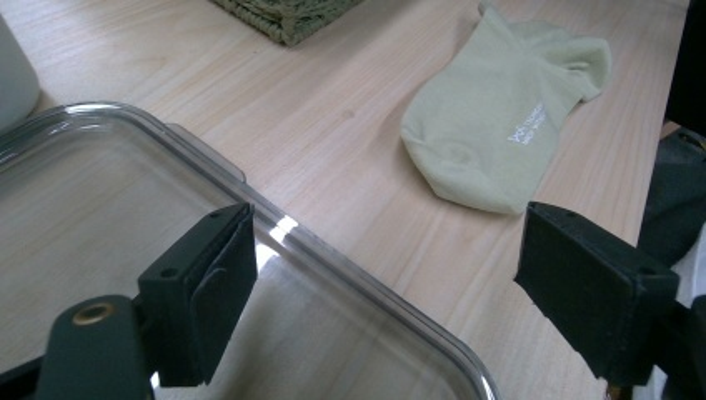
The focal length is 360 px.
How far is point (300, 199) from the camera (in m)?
0.15
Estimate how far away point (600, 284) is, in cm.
7.1
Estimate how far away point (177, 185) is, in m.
0.14
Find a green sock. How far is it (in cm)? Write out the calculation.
Position in the image: (502, 125)
Edges: (443, 68), (557, 141)
Apparent span = sqrt((557 - 443)^2 + (141 - 68)^2) = 135 px
Real span: about 7.6 cm
Depth = focal length * real span / apparent span = 360 * 7.6 / 135 = 20.3 cm
